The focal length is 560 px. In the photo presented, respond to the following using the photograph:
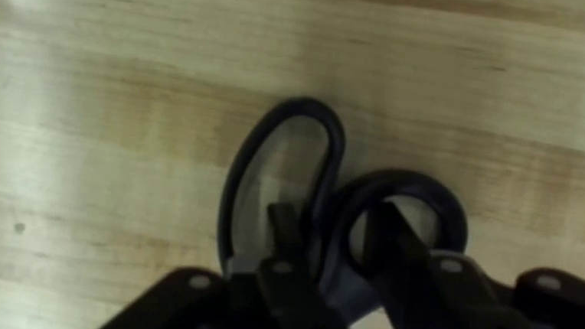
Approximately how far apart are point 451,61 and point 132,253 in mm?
113

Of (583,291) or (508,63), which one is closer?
(583,291)

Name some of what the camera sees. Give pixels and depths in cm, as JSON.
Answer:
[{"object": "black scissors", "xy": [346, 289], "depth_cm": 17.3}]

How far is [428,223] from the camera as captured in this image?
17.5cm

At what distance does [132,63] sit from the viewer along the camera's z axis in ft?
0.546

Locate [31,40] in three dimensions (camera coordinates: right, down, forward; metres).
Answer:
(-0.079, -0.038, 0.165)

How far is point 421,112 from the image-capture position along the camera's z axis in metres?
0.170

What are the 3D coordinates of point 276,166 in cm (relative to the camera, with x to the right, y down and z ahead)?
(-0.5, 0.1, 17.2)

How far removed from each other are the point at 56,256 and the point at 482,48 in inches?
5.72

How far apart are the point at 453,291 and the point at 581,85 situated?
84 millimetres

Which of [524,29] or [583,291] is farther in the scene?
[524,29]

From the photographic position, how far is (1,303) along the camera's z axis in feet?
0.586

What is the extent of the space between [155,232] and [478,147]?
0.101 m

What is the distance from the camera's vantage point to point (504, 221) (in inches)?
6.93

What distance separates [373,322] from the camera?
0.181 m

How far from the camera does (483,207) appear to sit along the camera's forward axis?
17.5cm

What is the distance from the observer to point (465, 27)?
166 millimetres
